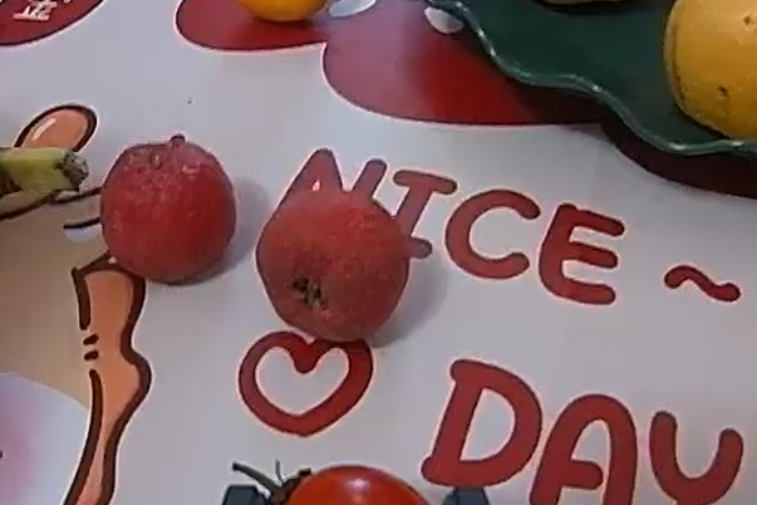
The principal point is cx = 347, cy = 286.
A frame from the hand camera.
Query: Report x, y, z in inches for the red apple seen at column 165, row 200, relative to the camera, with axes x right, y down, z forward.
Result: (-1.7, -1.0, 6.9)
